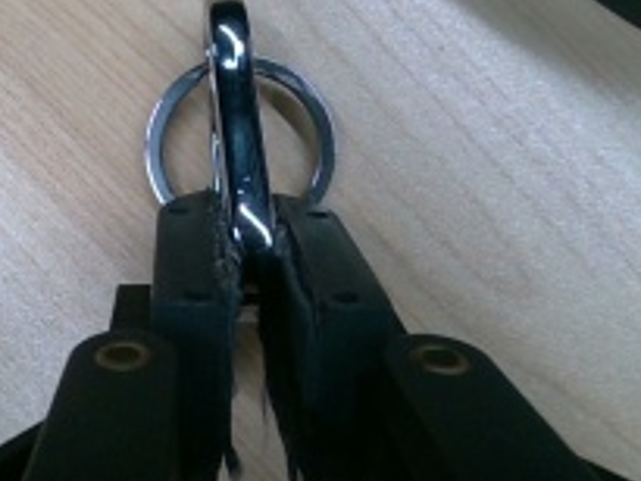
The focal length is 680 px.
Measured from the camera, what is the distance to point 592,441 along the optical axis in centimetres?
11.8

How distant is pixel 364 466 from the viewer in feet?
0.27

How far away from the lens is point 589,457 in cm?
11.8

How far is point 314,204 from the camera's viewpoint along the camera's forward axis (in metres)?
0.11

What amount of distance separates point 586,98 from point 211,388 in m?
0.08

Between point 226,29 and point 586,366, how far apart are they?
7.8 cm

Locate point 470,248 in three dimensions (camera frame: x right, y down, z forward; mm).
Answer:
(23, 1, 116)

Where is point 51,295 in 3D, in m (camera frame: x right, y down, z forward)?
(-0.044, 0.009, 0.107)

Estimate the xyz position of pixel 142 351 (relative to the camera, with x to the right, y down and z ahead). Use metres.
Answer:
(-0.019, 0.012, 0.070)

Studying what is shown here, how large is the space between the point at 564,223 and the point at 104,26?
0.08 m

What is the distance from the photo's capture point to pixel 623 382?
4.68 inches

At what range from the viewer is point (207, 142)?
0.11 meters

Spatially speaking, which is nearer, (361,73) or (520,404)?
(520,404)

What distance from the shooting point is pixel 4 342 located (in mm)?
105

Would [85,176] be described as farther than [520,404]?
Yes

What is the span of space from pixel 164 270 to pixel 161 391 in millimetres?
18

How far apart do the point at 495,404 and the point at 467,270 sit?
1.89 inches

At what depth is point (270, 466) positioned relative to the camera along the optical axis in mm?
111

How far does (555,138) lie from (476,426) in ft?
0.21

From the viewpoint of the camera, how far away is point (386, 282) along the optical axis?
11.4 centimetres

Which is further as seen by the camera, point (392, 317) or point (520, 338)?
point (520, 338)
